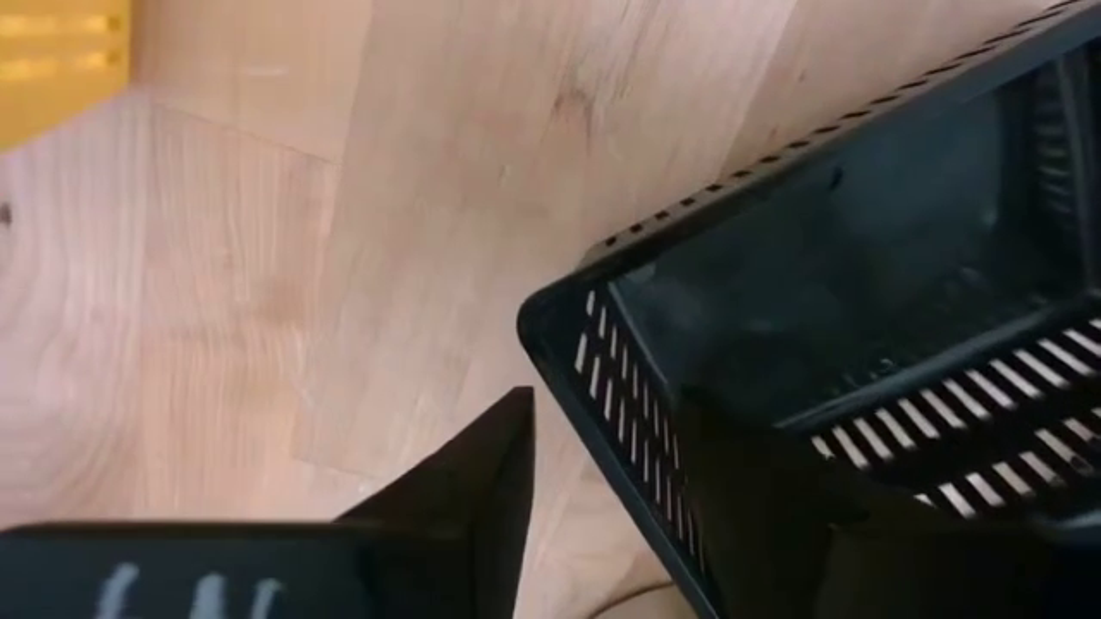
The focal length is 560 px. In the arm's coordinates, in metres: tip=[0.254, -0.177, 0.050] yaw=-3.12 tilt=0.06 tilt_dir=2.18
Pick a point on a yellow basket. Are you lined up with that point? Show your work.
Yellow basket: at (62, 35)
Going straight down, the gripper lands at: (584, 305)
Gap right in the picture: about -0.104 m
Gap up in the picture: about 0.066 m
Picture right, in the arm's axes = (cos(yaw), sin(yaw)) = (cos(-3.12), sin(-3.12)) = (-1.000, -0.022)
Picture up, in the arm's axes = (-sin(yaw), cos(yaw)) = (0.022, -1.000)
Move = gap right * picture right + gap up * picture up = -0.104 * (-1.000, -0.022) + 0.066 * (0.022, -1.000) = (0.105, -0.064) m
New position = tip + move = (0.254, -0.177) + (0.105, -0.064) = (0.359, -0.241) m
Length of the move = sqrt(0.105^2 + (-0.064)^2) = 0.123 m
Lined up (within 0.02 m)? 0.123 >= 0.02, so no
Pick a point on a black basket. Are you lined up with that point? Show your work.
Black basket: at (857, 289)
Going straight down, the gripper lands at: (584, 305)
Gap right in the picture: about 0.076 m
Gap up in the picture: about 0.005 m
Picture right, in the arm's axes = (cos(yaw), sin(yaw)) = (cos(-3.12), sin(-3.12)) = (-1.000, -0.022)
Picture up, in the arm's axes = (-sin(yaw), cos(yaw)) = (0.022, -1.000)
Move = gap right * picture right + gap up * picture up = 0.076 * (-1.000, -0.022) + 0.005 * (0.022, -1.000) = (-0.076, -0.007) m
New position = tip + move = (0.254, -0.177) + (-0.076, -0.007) = (0.178, -0.184) m
Length of the move = sqrt((-0.076)^2 + (-0.007)^2) = 0.076 m
Lined up (within 0.02 m)? 0.076 >= 0.02, so no
